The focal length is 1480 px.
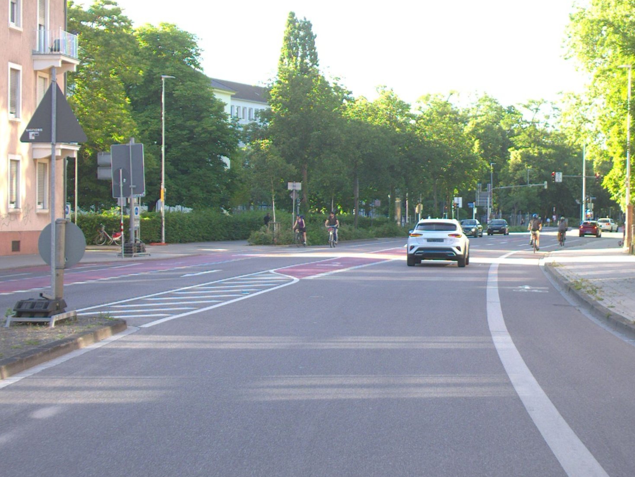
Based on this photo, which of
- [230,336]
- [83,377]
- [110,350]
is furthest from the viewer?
[230,336]

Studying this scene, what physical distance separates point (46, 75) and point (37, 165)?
3.65 metres

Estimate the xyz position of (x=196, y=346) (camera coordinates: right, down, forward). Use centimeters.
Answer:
(-136, 120, 1672)

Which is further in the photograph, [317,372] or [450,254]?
[450,254]

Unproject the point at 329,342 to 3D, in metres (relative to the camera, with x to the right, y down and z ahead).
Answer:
(0.14, 1.24, 17.90)

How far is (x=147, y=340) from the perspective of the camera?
1716cm

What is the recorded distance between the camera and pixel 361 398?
12.4 meters

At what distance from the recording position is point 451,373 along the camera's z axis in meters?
14.8

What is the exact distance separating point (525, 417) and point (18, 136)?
148 ft

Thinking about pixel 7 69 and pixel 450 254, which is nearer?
pixel 450 254

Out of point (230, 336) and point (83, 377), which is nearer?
point (83, 377)

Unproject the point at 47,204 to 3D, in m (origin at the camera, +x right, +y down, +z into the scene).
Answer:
(-10.51, -1.32, 57.80)

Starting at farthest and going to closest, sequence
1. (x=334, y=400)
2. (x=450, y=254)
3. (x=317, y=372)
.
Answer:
(x=450, y=254) → (x=317, y=372) → (x=334, y=400)

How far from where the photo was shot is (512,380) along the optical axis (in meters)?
14.4

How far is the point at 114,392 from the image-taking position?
1225cm

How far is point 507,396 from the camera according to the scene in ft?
42.5

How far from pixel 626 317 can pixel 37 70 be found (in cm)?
3804

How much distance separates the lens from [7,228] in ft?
176

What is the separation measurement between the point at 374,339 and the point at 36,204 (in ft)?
131

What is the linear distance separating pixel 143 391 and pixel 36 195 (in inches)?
1781

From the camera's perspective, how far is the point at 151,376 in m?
13.6

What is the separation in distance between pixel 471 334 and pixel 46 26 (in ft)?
133

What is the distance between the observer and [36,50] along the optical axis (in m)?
56.5
